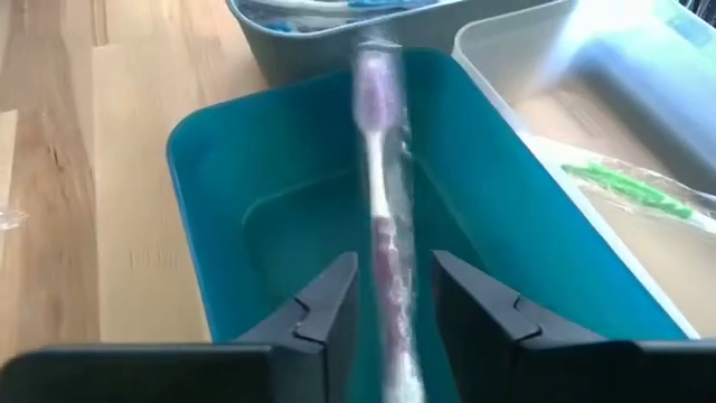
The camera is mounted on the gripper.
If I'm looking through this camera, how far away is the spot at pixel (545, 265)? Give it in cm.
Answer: About 14.9cm.
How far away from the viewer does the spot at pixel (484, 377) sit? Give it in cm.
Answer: I'd estimate 7.1cm.
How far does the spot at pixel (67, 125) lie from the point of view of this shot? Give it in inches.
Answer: 8.8in or so.
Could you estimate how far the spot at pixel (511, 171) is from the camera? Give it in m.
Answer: Roughly 0.150m.
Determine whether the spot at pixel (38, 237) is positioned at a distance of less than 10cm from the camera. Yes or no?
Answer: No
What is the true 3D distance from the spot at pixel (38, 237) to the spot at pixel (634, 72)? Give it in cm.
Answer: Roughly 34.4cm.
